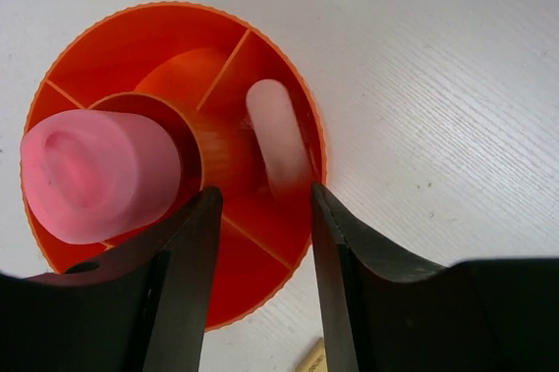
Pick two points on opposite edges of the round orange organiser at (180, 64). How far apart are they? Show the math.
True size ≈ 14.1 cm
Opposite edges: (93, 27), (304, 255)
Apparent size = √((304 - 93)² + (255 - 27)²) = 311 px
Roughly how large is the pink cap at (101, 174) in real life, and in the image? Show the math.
True size ≈ 4.0 cm
Opposite edges: (93, 111), (109, 238)
Apparent size = √((109 - 93)² + (238 - 111)²) = 128 px
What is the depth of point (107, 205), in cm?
11.4
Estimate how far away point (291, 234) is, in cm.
17.2
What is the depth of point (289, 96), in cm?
17.9
